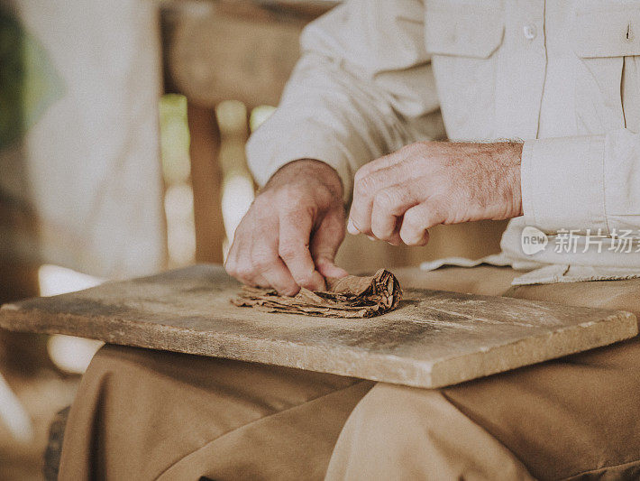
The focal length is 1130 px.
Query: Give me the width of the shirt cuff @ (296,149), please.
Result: ~3.5 in
